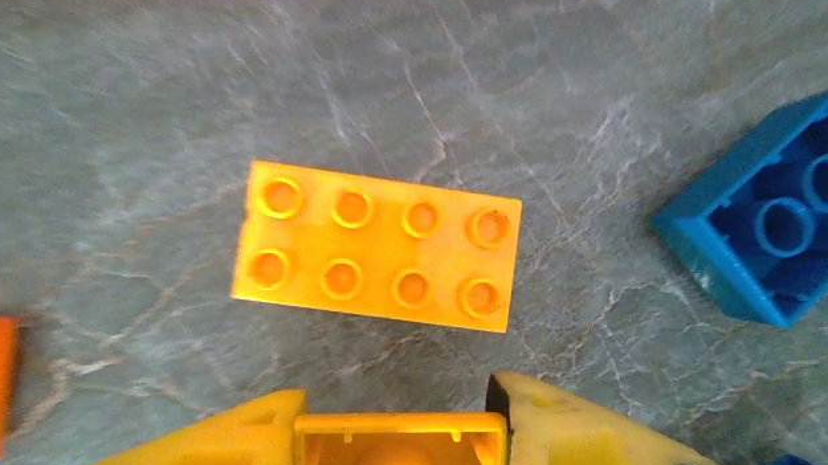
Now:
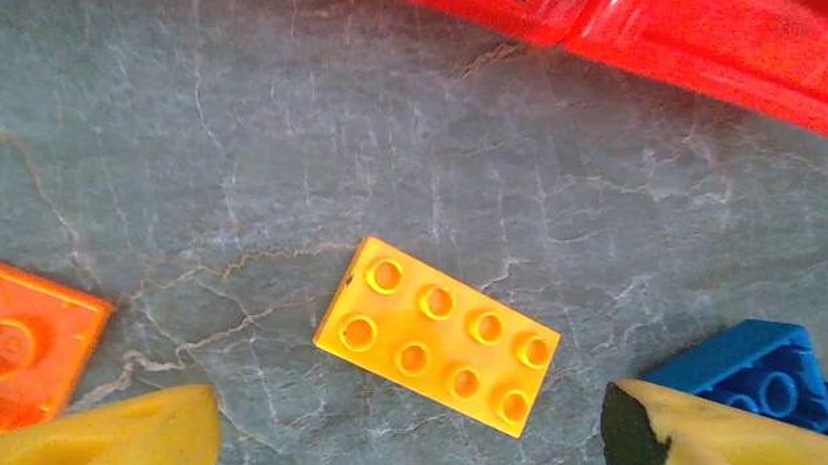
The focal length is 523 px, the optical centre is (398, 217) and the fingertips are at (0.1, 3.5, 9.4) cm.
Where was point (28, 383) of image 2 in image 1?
out of view
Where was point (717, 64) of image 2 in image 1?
out of view
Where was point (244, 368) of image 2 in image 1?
[179, 344]
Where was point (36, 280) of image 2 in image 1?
out of view
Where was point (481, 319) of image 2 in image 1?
[410, 211]
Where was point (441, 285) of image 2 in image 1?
[348, 188]
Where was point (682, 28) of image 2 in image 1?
out of view
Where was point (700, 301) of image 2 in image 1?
[707, 108]
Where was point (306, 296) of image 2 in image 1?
[220, 249]
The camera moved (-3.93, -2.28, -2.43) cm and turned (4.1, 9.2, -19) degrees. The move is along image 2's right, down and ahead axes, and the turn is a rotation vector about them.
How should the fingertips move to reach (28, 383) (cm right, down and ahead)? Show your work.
Match in image 1: out of view, so can't triangulate
Depth by eye ≈ 11.5 cm
Right of the camera ≈ -8.3 cm
Down from the camera ≈ 3.7 cm
From the fingertips = (right, down, depth) - fingertips = (-8.3, 3.7, 11.5) - (0.1, 3.5, 9.4) = (-8.4, 0.2, 2.1) cm
Is that point where the fingertips would close? no
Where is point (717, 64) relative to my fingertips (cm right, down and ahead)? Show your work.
Match in image 1: out of view, so can't triangulate
Depth by eye ≈ 14.1 cm
Right of the camera = (x - centre x) · depth / focal length = (717 - 398) · 14.1 / 523 = 8.6 cm
Down from the camera = (y - centre y) · depth / focal length = (64 - 217) · 14.1 / 523 = -4.1 cm
From the fingertips = (right, down, depth) - fingertips = (8.6, -4.1, 14.1) - (0.1, 3.5, 9.4) = (8.5, -7.6, 4.7) cm
Is that point where the fingertips would close? no
